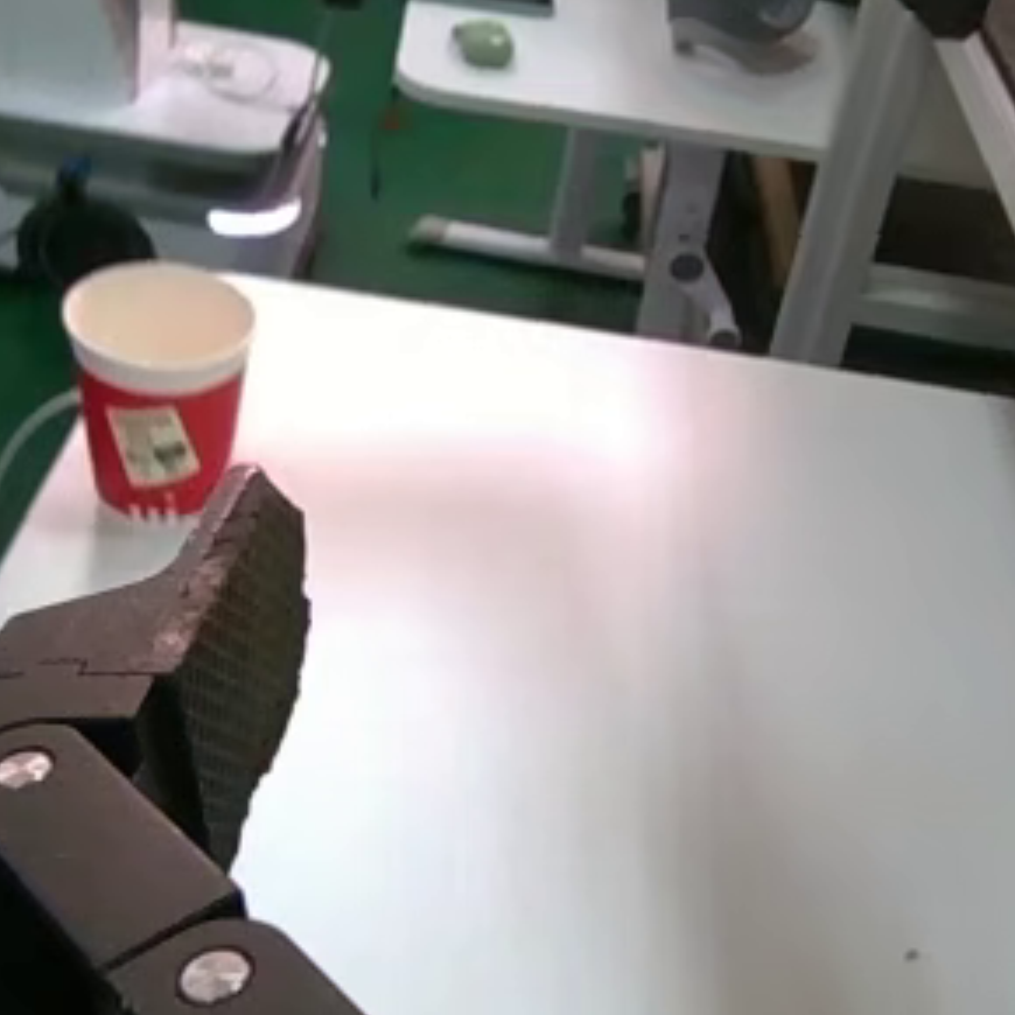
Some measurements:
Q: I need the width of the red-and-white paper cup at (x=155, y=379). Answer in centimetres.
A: 7.4
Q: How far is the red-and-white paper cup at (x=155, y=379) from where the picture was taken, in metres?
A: 0.704
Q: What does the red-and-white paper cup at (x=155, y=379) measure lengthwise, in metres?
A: 0.127
